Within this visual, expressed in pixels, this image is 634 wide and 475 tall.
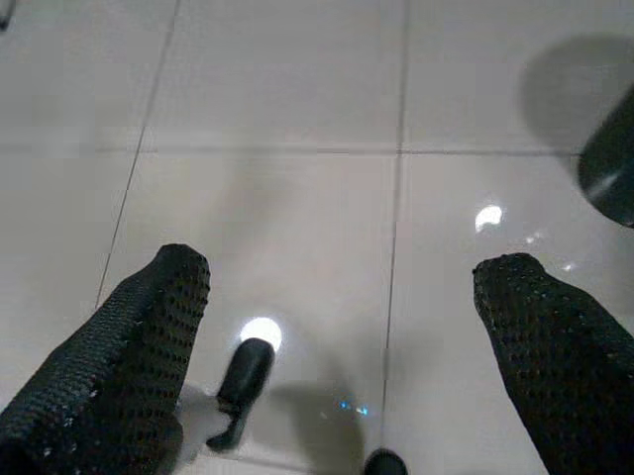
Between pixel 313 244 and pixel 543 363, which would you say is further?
pixel 313 244

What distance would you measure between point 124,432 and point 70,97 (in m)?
1.069

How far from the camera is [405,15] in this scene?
0.826 m

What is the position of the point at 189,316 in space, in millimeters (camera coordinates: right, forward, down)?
(-28, 88, 18)

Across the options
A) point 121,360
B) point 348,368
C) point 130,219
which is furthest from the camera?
point 130,219

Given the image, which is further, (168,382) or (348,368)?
(348,368)

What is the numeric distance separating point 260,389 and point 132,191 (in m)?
0.482

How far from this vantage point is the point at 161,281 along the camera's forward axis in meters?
0.080

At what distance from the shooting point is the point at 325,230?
72.1cm

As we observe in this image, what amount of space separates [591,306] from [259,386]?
63.5 cm

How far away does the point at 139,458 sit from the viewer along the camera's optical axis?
0.065 metres

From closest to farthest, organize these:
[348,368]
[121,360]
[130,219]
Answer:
[121,360]
[348,368]
[130,219]

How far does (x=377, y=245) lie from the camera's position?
694 mm

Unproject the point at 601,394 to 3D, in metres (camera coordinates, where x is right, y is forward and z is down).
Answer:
(0.044, 0.062, 0.025)

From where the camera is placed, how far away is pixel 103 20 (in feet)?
3.142

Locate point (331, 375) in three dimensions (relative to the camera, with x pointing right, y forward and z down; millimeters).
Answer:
(22, 647, 230)

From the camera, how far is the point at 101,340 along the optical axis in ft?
0.206

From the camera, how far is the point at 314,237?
28.36 inches

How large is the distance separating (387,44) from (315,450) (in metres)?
0.761

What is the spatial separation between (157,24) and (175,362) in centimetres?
104.9

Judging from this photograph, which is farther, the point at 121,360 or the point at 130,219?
the point at 130,219

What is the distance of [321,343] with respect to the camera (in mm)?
663

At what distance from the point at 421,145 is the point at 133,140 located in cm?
60.3
